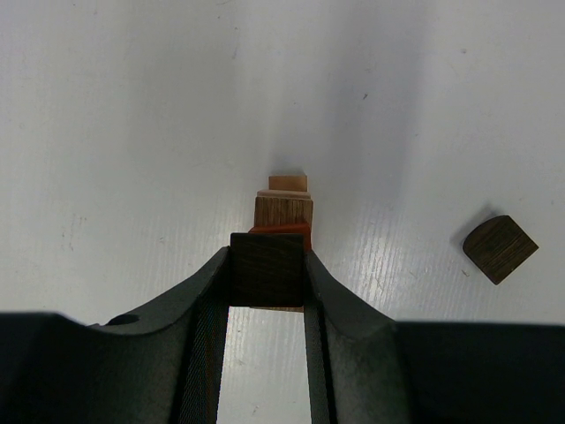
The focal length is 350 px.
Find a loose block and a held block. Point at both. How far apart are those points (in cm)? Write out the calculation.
Loose block: pixel (500, 250), depth ≈ 21.4 cm
Held block: pixel (267, 276), depth ≈ 13.8 cm
Offset across the image ≈ 14.3 cm
Depth offset = 21.4 - 13.8 = 7.6 cm
Total distance = √(offset across the image² + depth offset²) = √(14.3² + 7.6²) = 16.2 cm
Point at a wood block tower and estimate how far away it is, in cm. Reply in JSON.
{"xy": [282, 209], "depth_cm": 17.5}
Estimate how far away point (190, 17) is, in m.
0.223
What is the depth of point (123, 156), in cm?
23.5
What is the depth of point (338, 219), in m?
0.234
